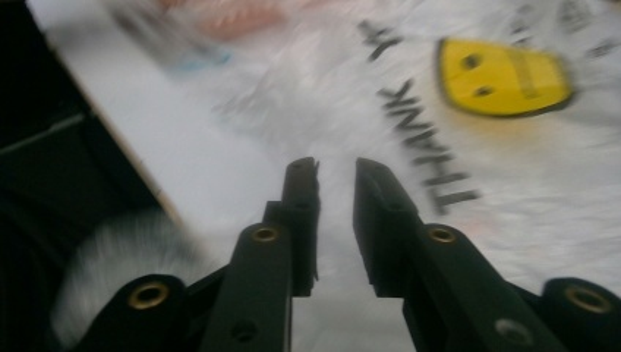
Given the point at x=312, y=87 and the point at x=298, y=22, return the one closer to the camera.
the point at x=312, y=87

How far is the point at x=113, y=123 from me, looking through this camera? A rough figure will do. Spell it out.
twenty-five centimetres

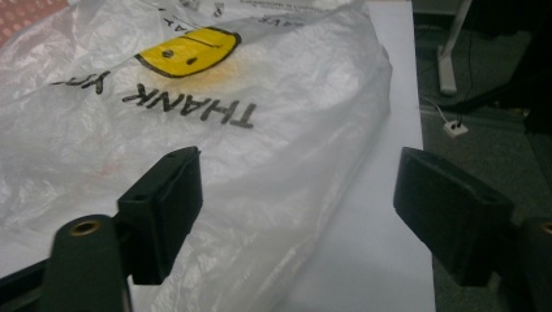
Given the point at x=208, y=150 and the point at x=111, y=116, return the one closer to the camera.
the point at x=208, y=150

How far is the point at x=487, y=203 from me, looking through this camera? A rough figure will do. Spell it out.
six centimetres

